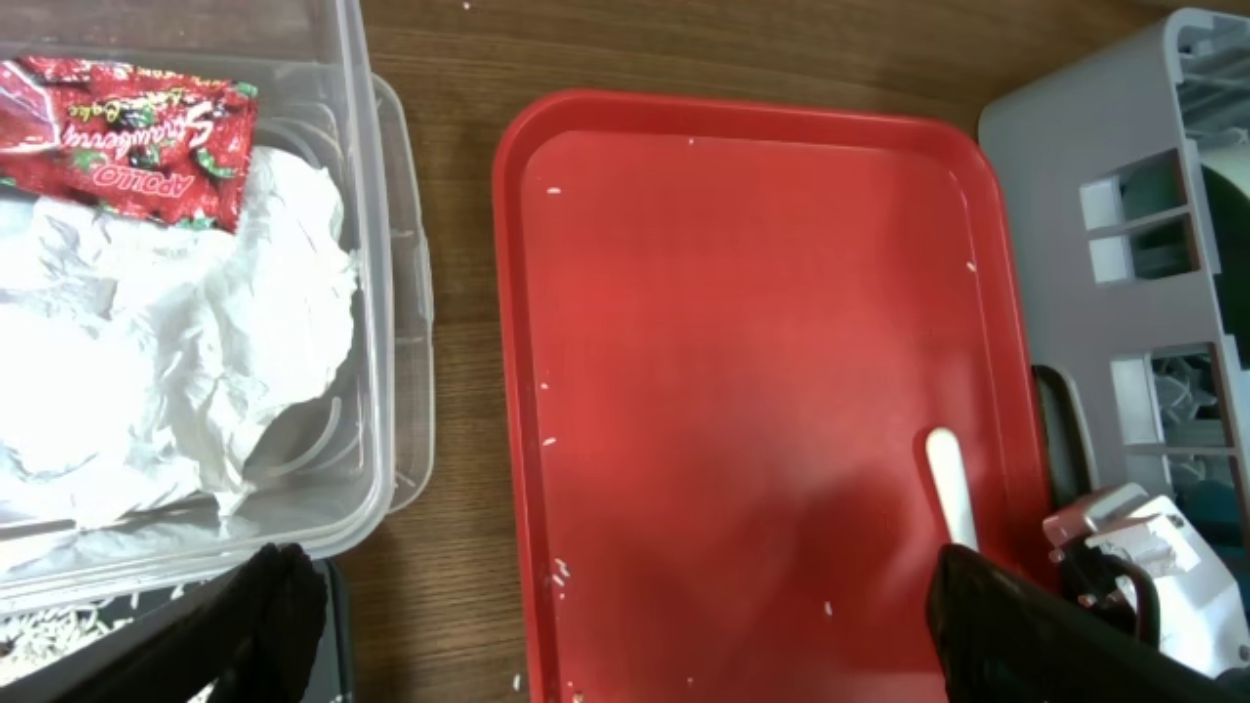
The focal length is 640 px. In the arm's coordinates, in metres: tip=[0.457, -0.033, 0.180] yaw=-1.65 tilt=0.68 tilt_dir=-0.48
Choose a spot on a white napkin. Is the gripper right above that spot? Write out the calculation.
White napkin: pixel (215, 352)
Going straight down, the gripper lands at: (490, 496)
Error right in the image ≈ -0.098 m
Error up in the image ≈ 0.051 m
Image right, in the arm's axes = (cos(yaw), sin(yaw)) = (cos(-1.65), sin(-1.65)) = (-0.079, -0.997)
Image up, in the arm's axes = (-sin(yaw), cos(yaw)) = (0.997, -0.079)
Move = error right · image right + error up · image up = -0.098 · (-0.079, -0.997) + 0.051 · (0.997, -0.079) = (0.059, 0.094) m
Goal = tip + move = (0.457, -0.033) + (0.059, 0.094) = (0.516, 0.061) m
Distance to move = √(0.059² + 0.094²) = 0.111 m
Lined up (within 0.02 m)? 0.111 ≥ 0.02, so no
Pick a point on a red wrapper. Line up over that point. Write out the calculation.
Red wrapper: pixel (127, 143)
Going straight down, the gripper lands at: (490, 496)
Error right in the image ≈ -0.136 m
Error up in the image ≈ 0.126 m
Image right, in the arm's axes = (cos(yaw), sin(yaw)) = (cos(-1.65), sin(-1.65)) = (-0.079, -0.997)
Image up, in the arm's axes = (-sin(yaw), cos(yaw)) = (0.997, -0.079)
Move = error right · image right + error up · image up = -0.136 · (-0.079, -0.997) + 0.126 · (0.997, -0.079) = (0.136, 0.126) m
Goal = tip + move = (0.457, -0.033) + (0.136, 0.126) = (0.593, 0.093) m
Distance to move = √(0.136² + 0.126²) = 0.185 m
Lined up before moving (within 0.02 m)? 0.185 ≥ 0.02, so no
